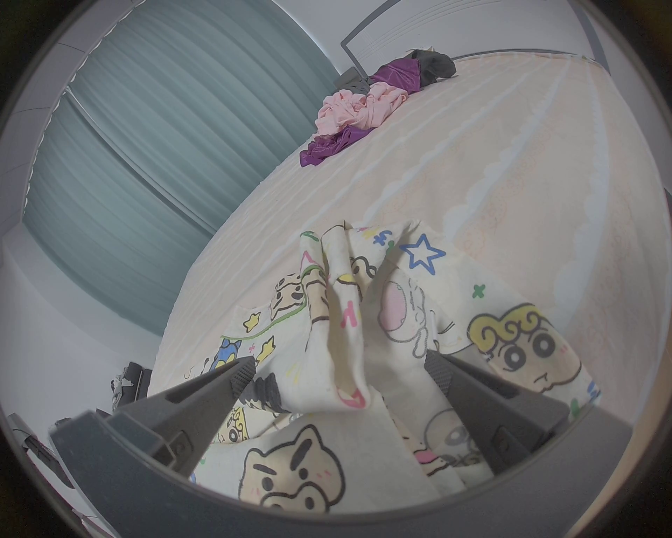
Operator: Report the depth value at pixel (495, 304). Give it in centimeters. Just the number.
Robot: 6.7
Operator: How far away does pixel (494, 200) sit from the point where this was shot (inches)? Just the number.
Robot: 3.6
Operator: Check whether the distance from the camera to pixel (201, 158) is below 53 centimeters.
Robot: No.
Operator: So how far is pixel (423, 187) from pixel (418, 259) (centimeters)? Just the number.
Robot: 7.6
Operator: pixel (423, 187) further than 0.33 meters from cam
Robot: No.
